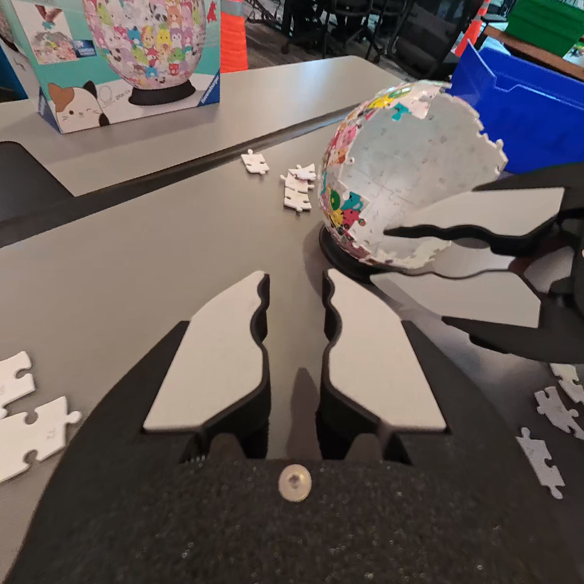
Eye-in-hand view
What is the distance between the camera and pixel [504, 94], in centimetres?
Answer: 36.0
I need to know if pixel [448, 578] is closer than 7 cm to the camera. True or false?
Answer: True.
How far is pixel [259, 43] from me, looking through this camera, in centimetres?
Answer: 253.0
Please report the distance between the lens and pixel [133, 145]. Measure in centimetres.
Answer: 27.9
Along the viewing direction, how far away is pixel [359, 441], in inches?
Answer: 2.3
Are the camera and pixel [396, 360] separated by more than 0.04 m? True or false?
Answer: True.
